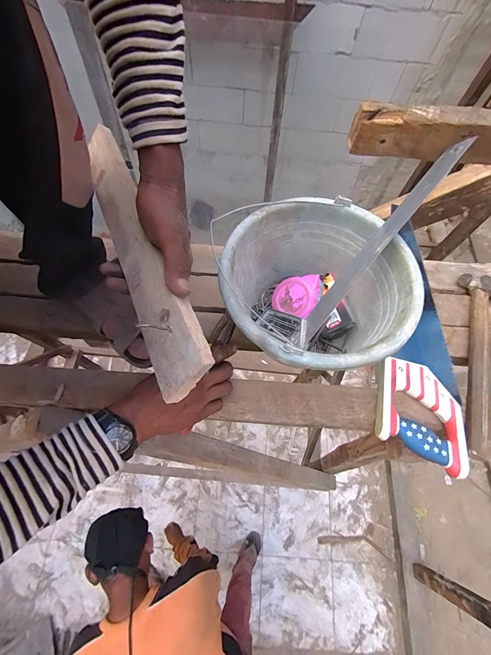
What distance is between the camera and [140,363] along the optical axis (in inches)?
17.43

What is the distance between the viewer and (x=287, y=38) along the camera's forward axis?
1.28m

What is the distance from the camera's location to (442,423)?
0.42 metres

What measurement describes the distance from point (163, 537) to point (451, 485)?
5.602 ft

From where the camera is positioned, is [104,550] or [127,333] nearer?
[127,333]

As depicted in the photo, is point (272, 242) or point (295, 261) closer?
point (272, 242)

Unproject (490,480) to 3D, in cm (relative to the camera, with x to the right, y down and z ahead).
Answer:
(145.3, 90.9, 171.4)

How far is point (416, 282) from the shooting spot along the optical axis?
0.35m

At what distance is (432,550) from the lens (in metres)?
1.59

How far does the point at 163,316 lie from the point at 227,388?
149 millimetres

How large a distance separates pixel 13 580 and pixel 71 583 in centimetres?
27.6

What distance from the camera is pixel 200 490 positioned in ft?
5.49

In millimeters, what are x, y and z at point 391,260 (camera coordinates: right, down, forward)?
(194, -89, 384)

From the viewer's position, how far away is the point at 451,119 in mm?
364

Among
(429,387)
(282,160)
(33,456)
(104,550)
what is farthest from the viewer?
(282,160)

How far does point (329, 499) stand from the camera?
168.5cm

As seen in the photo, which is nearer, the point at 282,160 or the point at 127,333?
the point at 127,333

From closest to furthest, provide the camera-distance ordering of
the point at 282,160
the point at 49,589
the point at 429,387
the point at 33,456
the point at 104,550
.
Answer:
the point at 33,456, the point at 429,387, the point at 104,550, the point at 49,589, the point at 282,160

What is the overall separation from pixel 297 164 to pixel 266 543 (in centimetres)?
241.0

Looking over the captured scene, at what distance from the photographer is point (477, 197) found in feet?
2.01

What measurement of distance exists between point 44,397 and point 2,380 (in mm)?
75

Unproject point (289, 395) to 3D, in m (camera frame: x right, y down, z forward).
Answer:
(0.067, 0.104, 0.442)

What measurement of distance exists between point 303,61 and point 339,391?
179.9 cm
